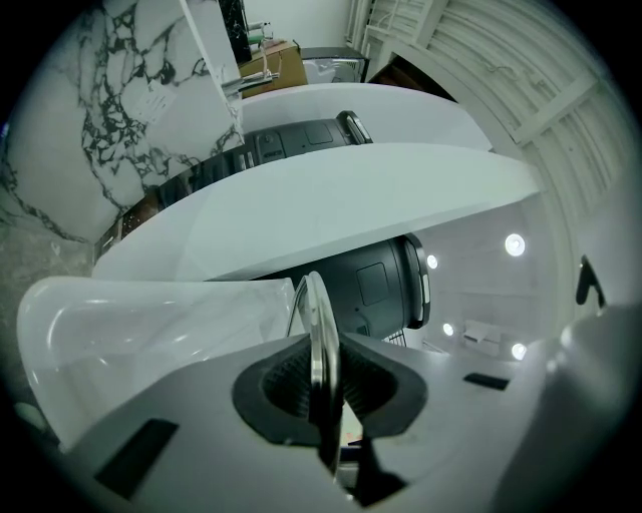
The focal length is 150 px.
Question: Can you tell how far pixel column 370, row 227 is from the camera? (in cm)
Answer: 28.3 centimetres.

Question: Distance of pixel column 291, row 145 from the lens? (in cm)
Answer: 64.2 centimetres.

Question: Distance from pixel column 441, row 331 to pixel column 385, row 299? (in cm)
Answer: 525.2 centimetres.

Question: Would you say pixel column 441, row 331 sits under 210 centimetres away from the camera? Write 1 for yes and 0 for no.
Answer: 0

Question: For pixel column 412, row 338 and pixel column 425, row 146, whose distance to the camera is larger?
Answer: Pixel column 412, row 338.

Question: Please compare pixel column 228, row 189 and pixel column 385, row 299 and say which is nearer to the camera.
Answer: Pixel column 228, row 189.

